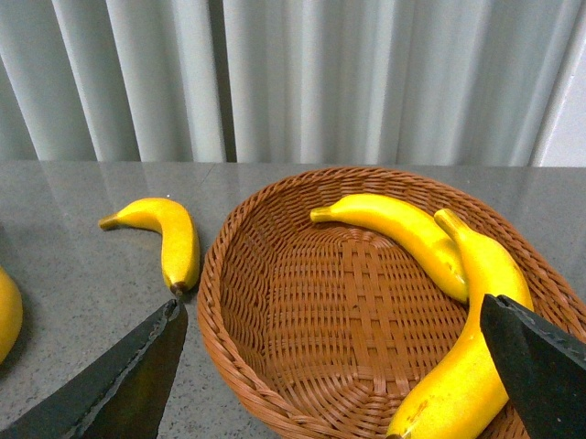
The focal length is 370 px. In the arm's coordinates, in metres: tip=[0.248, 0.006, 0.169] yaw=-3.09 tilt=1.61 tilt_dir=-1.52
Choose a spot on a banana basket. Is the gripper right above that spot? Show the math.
Banana basket: at (215, 302)
Spot straight below the gripper: below the picture
Gap right in the picture ≈ -0.061 m
Gap up in the picture ≈ 0.109 m
Picture right, in the arm's axes = (cos(yaw), sin(yaw)) = (cos(-3.09), sin(-3.09)) = (-0.999, -0.052)
Picture up, in the arm's axes = (-sin(yaw), cos(yaw)) = (0.052, -0.999)
Move = gap right · picture right + gap up · picture up = -0.061 · (-0.999, -0.052) + 0.109 · (0.052, -0.999) = (0.067, -0.106) m
Target = tip + move = (0.248, 0.006) + (0.067, -0.106) = (0.315, -0.100) m
Distance to move = √(0.067² + (-0.106)²) = 0.125 m
Lined up (within 0.02 m)? 0.125 ≥ 0.02, so no
